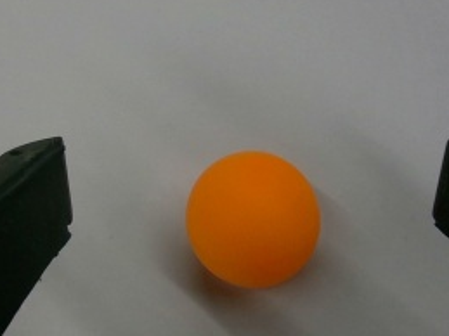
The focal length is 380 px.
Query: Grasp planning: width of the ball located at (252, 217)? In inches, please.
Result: 1.5 inches
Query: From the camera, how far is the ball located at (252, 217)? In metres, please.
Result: 0.103 metres
